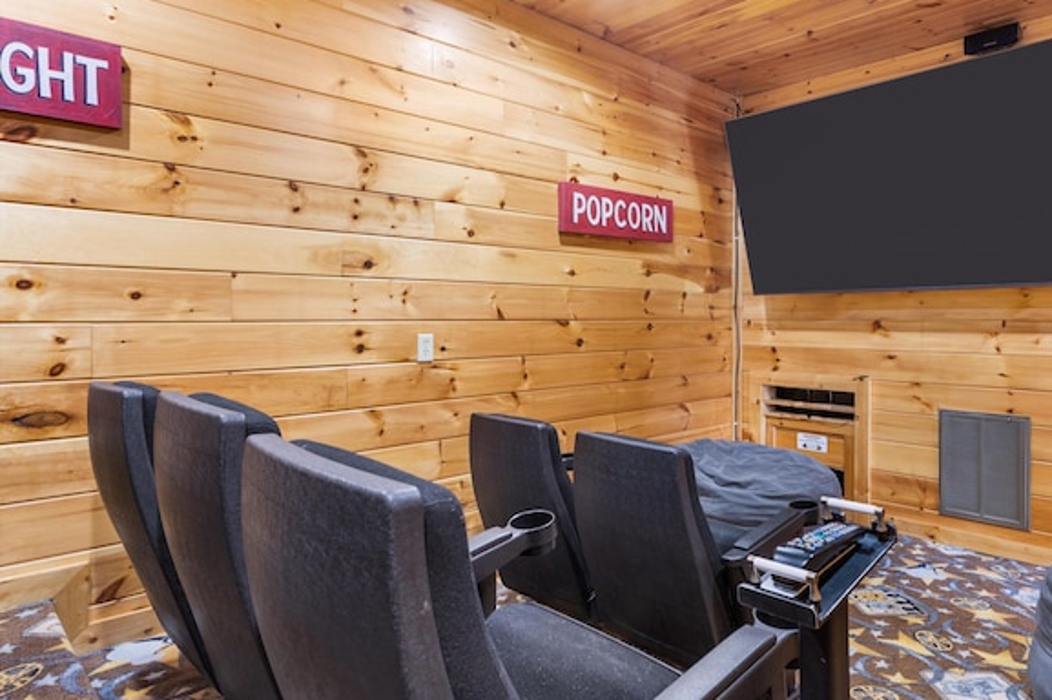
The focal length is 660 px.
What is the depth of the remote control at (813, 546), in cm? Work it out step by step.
Edge pixels: (787, 565), (860, 526)
True span across the view ~ 17.3 cm
Span in pixels = sqrt((860 - 787)**2 + (565 - 526)**2) = 83 px
Depth = focal length * true span / span in pixels = 660 * 17.3 / 83 = 137.6 cm
